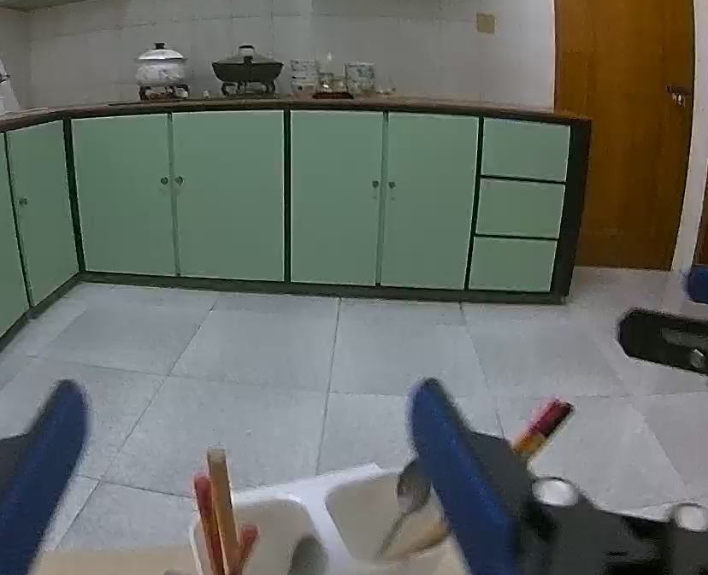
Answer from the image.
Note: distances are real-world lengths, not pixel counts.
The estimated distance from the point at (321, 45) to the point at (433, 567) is two hundred thirty-eight centimetres.
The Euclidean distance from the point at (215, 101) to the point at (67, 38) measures one hundred eighteen centimetres.
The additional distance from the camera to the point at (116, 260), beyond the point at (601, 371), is forty-five centimetres.
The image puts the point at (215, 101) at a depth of one hundred eighty-six centimetres.
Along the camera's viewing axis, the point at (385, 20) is two hundred twenty-three centimetres out.
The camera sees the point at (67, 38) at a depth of two hundred twenty-three centimetres.
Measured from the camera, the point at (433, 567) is twenty-nine centimetres away.
